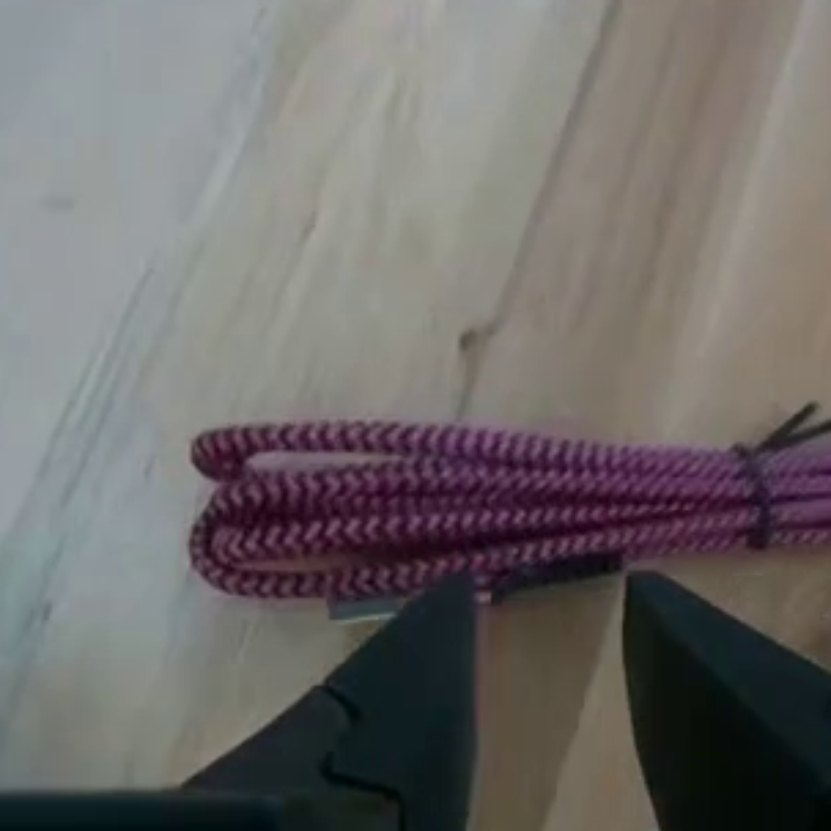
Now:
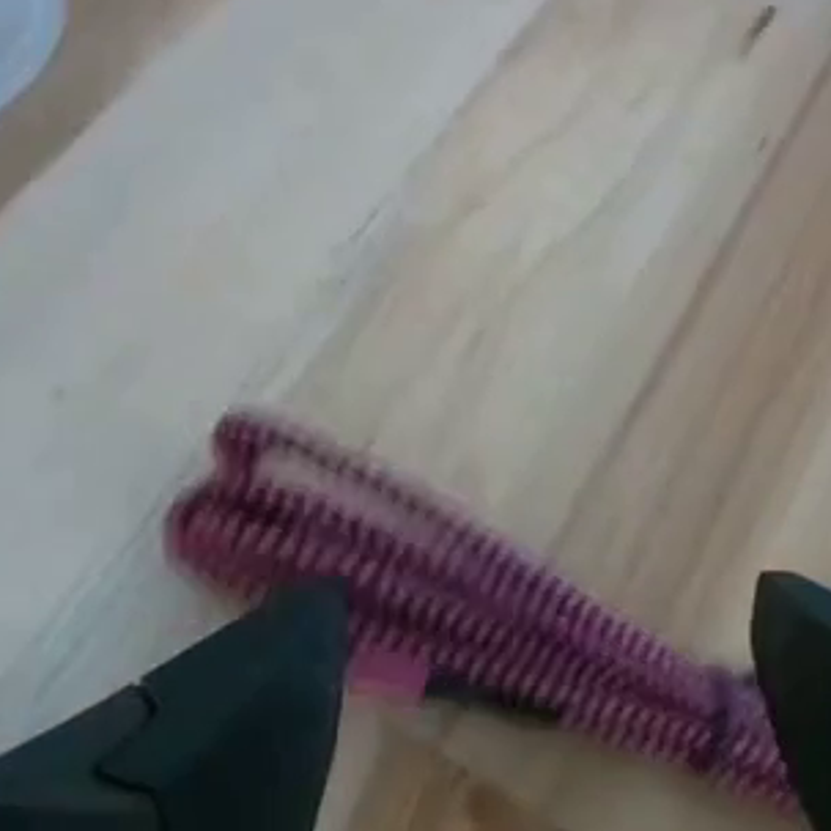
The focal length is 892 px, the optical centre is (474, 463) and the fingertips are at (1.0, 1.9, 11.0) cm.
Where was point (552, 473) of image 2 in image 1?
[479, 262]
